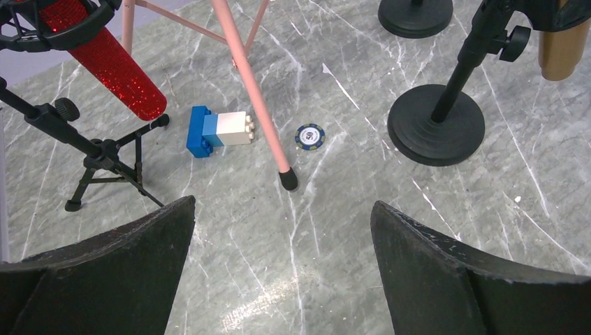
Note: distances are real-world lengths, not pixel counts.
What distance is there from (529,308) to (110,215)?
45.4 cm

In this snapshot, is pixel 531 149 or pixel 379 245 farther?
pixel 531 149

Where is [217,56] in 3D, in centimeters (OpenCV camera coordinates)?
(-12.8, -18.2, 49.4)

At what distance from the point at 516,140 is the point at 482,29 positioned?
0.598 ft

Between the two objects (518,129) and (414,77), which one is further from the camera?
(414,77)

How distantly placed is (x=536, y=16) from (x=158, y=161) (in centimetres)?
43.8

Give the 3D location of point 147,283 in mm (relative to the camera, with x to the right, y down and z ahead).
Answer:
(-50, 39, 101)

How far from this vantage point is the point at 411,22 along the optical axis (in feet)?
1.468

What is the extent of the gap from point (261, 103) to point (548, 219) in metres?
0.334

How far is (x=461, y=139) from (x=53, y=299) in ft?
1.282

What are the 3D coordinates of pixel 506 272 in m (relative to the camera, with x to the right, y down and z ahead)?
(0.046, 0.023, 0.065)

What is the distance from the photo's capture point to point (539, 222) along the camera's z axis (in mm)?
323

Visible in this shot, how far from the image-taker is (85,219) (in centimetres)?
40.1

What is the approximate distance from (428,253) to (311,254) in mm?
269

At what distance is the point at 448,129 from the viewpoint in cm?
36.5

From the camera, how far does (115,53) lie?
277 millimetres

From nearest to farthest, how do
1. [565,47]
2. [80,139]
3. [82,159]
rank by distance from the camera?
1. [565,47]
2. [80,139]
3. [82,159]

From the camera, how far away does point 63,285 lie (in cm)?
6.4

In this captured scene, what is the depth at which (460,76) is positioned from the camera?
302 millimetres

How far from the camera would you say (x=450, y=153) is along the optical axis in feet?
1.159

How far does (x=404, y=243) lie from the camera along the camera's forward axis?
0.103 metres

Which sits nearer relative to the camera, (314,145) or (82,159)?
(314,145)

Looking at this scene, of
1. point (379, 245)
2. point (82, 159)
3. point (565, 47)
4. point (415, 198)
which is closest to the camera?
point (379, 245)
